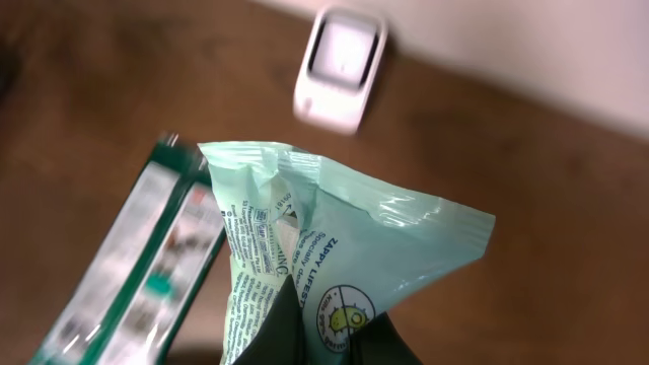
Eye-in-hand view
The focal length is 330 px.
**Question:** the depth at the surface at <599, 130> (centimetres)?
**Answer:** about 45 centimetres

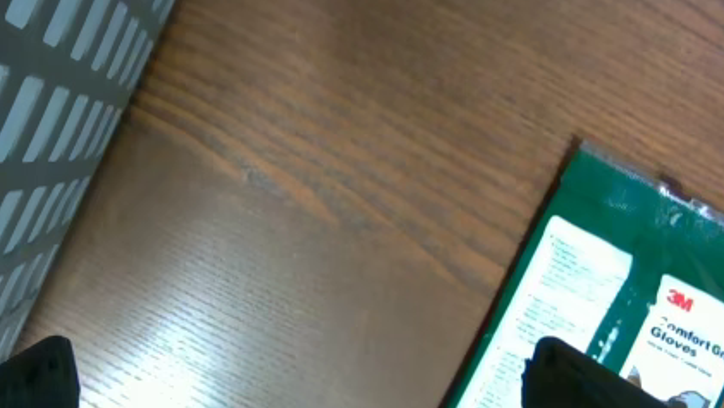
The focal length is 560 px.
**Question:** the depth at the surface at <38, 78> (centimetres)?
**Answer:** about 15 centimetres

